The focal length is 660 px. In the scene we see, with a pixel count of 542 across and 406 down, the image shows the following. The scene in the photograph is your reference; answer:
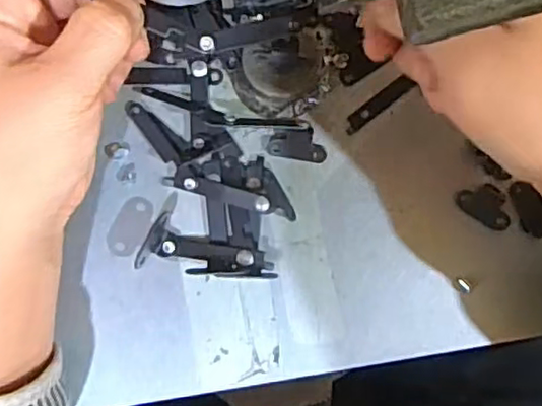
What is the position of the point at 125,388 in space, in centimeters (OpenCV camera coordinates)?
(-6.8, 8.6, 32.0)

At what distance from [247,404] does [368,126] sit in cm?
38.5

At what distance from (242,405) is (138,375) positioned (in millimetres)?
329

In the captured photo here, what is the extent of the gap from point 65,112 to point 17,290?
0.07 meters

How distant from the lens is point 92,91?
23.5 cm

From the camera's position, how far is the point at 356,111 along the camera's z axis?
12.95 inches

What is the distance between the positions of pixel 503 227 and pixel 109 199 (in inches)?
7.71

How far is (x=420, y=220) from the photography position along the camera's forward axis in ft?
1.07

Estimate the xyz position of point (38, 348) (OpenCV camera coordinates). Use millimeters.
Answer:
(-96, 60, 284)

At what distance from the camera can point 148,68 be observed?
1.073ft

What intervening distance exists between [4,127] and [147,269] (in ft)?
0.38

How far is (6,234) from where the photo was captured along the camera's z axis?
0.807ft

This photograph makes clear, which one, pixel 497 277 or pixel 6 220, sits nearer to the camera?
pixel 6 220

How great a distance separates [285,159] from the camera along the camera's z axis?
0.33 meters

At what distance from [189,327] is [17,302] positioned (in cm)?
8.8

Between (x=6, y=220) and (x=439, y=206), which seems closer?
(x=6, y=220)

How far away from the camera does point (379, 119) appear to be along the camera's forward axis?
0.33 m

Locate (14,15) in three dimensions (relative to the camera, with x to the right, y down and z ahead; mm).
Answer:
(-94, -69, 242)

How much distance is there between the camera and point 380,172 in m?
0.33

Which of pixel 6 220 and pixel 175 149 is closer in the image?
pixel 6 220

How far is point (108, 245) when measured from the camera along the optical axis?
0.32m
